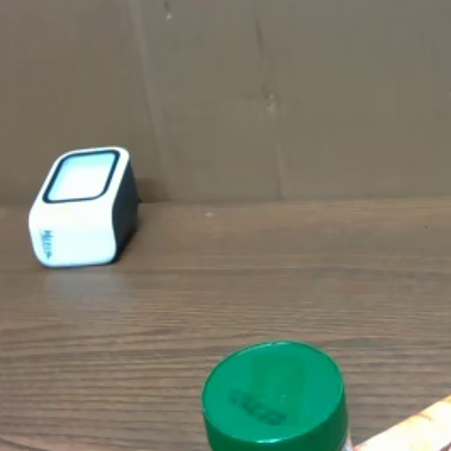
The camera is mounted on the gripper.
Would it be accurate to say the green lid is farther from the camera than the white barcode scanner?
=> No.
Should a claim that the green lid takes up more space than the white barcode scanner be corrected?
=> Yes.
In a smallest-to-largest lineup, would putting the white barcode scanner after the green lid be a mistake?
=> No.
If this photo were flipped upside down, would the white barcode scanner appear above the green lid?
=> No.
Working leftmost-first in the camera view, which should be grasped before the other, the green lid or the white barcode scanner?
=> The white barcode scanner.
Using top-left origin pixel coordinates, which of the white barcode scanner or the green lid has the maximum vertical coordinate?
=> The green lid.
